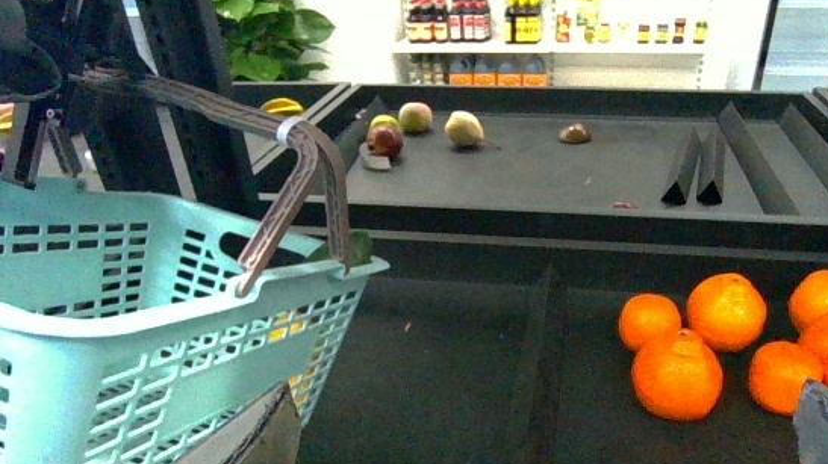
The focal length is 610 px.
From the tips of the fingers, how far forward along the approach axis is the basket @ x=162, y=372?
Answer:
17.0 centimetres
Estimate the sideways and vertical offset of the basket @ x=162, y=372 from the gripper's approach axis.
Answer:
left 18.0 centimetres, down 14.0 centimetres
